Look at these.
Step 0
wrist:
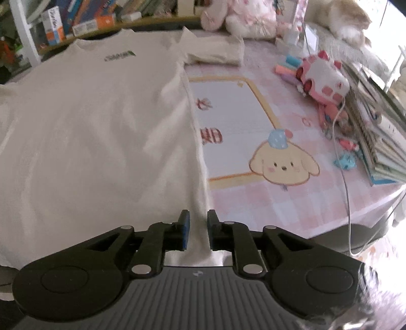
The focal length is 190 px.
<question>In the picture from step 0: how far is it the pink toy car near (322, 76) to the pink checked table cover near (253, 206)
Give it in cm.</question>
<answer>Approximately 26.5 cm.</answer>
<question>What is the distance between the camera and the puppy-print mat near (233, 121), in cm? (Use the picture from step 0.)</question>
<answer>Approximately 26.0 cm.</answer>
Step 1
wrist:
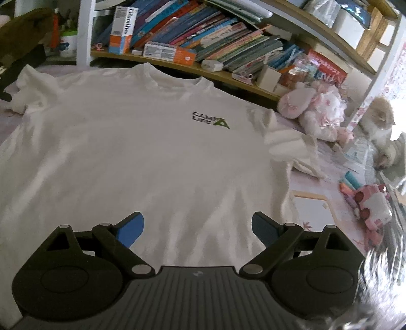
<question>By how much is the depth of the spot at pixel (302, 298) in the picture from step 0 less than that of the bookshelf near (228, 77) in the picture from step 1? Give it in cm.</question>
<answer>44.7 cm.</answer>
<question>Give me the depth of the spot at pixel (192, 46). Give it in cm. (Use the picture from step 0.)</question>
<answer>Approximately 38.5 cm.</answer>
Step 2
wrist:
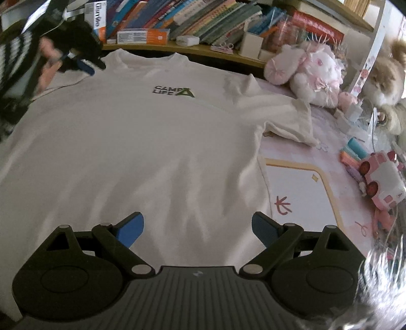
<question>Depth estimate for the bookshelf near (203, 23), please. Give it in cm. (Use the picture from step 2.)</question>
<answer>Approximately 41.0 cm.</answer>
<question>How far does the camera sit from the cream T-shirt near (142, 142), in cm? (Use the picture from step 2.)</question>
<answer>Approximately 24.3 cm.</answer>
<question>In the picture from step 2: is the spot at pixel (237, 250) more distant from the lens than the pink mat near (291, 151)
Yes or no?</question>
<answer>No.</answer>
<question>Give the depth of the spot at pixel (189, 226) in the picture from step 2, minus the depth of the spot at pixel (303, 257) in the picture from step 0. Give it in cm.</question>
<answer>12.4 cm.</answer>
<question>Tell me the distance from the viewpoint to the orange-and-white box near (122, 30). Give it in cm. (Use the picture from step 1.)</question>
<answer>Approximately 35.7 cm.</answer>
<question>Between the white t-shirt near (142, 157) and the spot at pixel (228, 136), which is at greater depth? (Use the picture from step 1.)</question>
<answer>The spot at pixel (228, 136).</answer>
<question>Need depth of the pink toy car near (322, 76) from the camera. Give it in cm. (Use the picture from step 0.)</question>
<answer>Approximately 25.1 cm.</answer>
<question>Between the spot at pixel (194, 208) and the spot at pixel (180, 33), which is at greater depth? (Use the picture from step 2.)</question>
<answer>The spot at pixel (180, 33).</answer>
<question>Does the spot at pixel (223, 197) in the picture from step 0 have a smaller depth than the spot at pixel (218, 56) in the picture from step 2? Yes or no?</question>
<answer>Yes.</answer>
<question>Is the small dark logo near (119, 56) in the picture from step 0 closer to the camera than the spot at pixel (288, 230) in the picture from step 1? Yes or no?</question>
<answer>No.</answer>
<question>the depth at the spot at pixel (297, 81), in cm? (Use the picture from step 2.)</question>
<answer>Approximately 38.4 cm.</answer>
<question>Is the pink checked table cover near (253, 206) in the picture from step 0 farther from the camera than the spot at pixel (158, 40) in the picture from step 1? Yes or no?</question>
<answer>No.</answer>
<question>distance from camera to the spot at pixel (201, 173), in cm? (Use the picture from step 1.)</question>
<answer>Approximately 26.7 cm.</answer>
